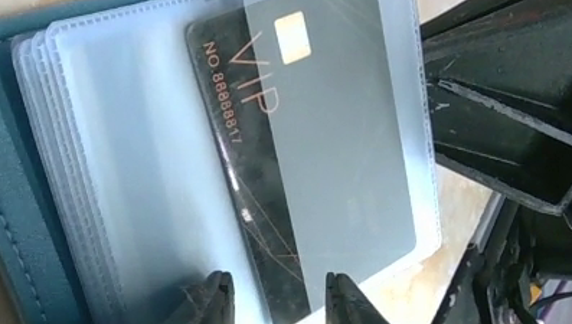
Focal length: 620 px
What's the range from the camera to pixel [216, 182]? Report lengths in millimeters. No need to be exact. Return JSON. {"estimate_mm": 147}
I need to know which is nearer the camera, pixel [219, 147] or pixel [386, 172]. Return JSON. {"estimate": "pixel [219, 147]"}
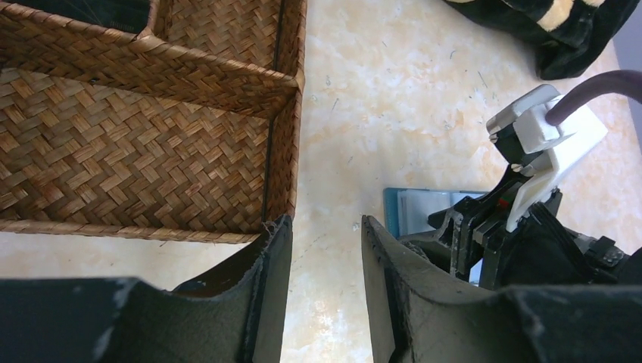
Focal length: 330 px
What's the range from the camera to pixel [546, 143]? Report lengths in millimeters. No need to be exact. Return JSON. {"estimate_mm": 165}
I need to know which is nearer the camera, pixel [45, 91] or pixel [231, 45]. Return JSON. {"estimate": "pixel [45, 91]"}
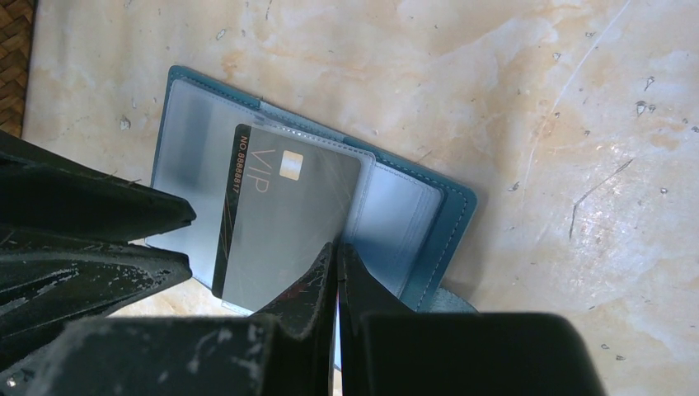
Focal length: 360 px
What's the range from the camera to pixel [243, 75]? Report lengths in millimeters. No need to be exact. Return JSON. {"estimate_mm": 163}
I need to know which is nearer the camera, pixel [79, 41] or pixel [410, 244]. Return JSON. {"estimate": "pixel [410, 244]"}
